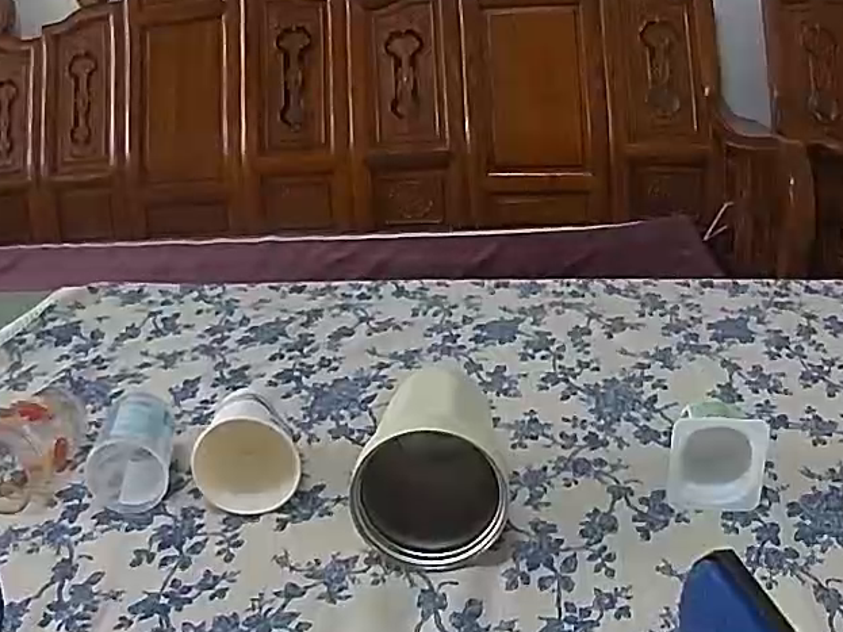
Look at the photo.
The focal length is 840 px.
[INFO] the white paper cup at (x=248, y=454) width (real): 7.3 centimeters
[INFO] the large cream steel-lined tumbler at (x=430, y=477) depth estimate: 48.3 centimeters
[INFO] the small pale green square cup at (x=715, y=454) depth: 48.8 centimeters
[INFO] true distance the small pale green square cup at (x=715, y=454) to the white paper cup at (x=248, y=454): 30.3 centimeters
